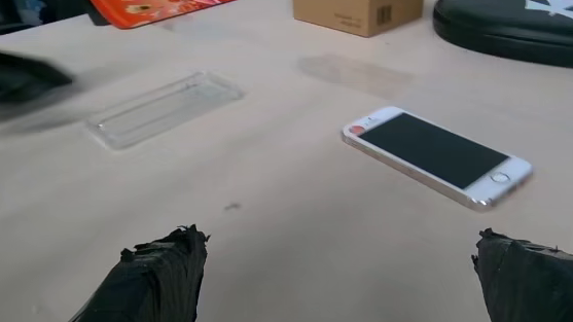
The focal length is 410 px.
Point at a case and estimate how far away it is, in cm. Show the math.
Position in the image: (164, 107)
Endpoints: (96, 138), (227, 81)
Apparent span = sqrt((227 - 96)**2 + (138 - 81)**2) = 143 px
Real span ~ 12.8 cm
Distance = focal length * real span / apparent span = 410 * 12.8 / 143 = 36.7 cm
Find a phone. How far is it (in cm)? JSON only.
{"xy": [436, 155], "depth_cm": 25.4}
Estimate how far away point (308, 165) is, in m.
0.27
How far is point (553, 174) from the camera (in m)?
0.23
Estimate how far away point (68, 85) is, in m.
0.41
